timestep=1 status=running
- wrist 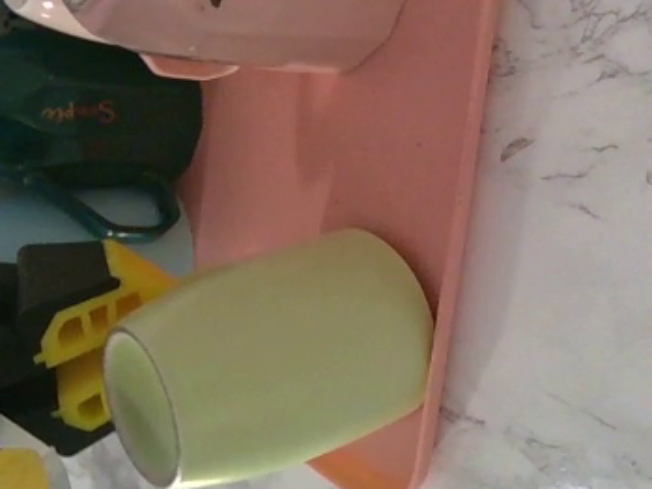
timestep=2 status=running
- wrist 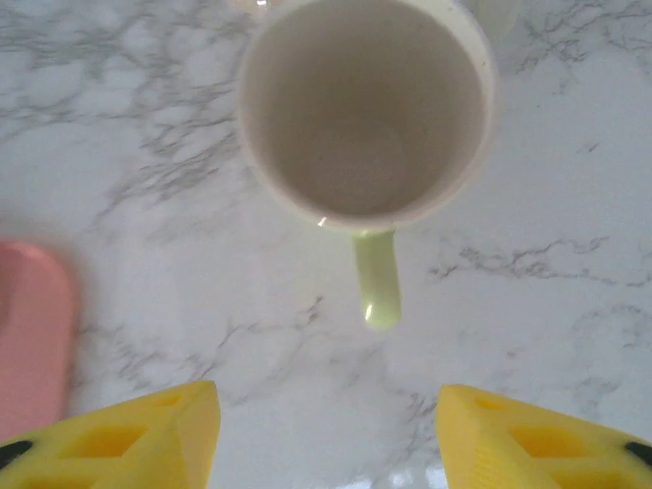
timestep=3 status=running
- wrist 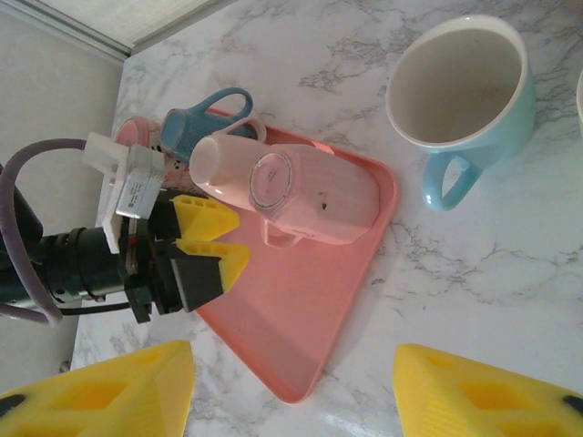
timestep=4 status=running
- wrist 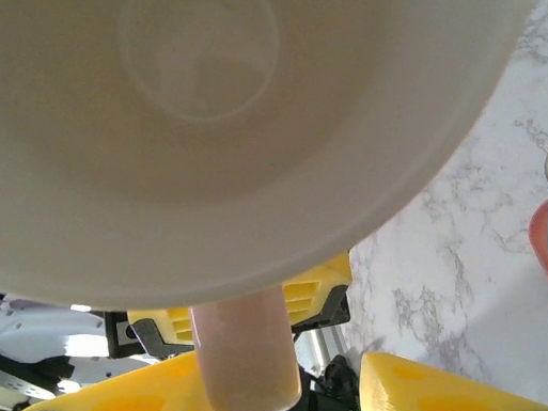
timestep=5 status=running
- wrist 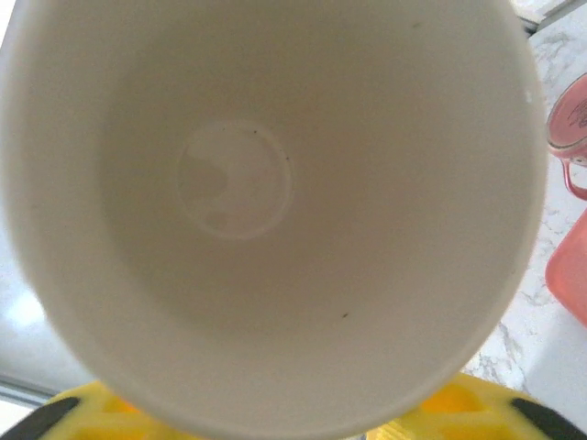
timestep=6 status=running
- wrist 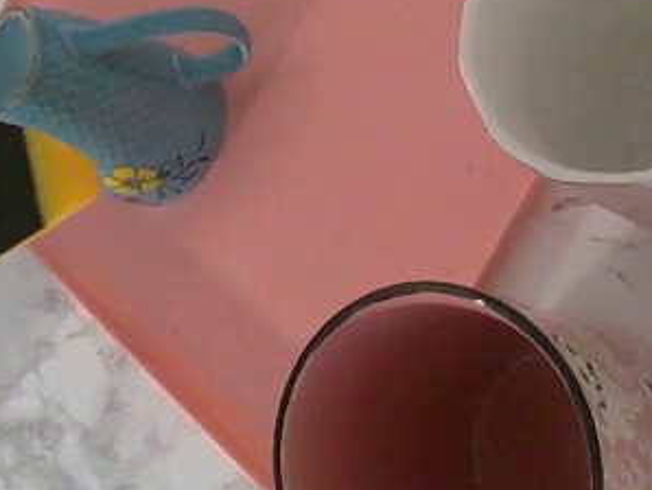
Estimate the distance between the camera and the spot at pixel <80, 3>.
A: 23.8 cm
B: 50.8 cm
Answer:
B
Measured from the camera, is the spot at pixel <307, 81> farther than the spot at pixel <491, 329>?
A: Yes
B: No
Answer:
A
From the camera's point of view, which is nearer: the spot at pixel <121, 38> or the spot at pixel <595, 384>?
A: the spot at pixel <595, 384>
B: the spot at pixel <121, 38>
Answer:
A
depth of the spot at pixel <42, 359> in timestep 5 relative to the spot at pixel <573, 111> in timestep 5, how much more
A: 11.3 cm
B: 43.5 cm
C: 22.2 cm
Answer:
B
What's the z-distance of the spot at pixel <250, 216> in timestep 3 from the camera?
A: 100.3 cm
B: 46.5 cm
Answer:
B
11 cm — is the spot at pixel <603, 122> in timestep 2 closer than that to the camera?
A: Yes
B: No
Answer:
B
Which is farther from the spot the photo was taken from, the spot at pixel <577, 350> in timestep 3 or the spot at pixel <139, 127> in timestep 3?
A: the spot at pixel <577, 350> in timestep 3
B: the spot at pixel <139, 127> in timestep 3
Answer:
B
